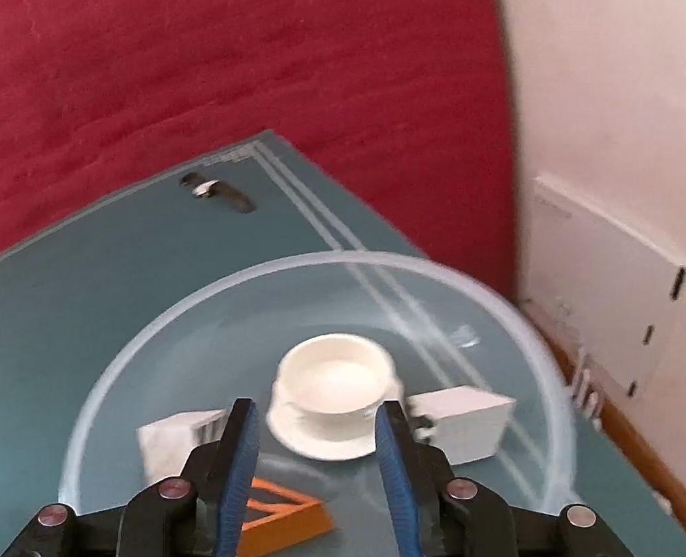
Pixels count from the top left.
The camera's distance to pixel x=593, y=425 comes out to 6.3 inches.
Comparing how far pixel x=385, y=152 and pixel x=361, y=356 are from the camera, the nearer is pixel x=361, y=356.
The distance from the camera to pixel x=326, y=52 is 23.4 inches.
Relative to the camera, pixel x=309, y=249 sits at a depth of 12.7 inches.
Between pixel x=60, y=470 and pixel x=324, y=500, the nearer to the camera turns out to be pixel x=324, y=500.
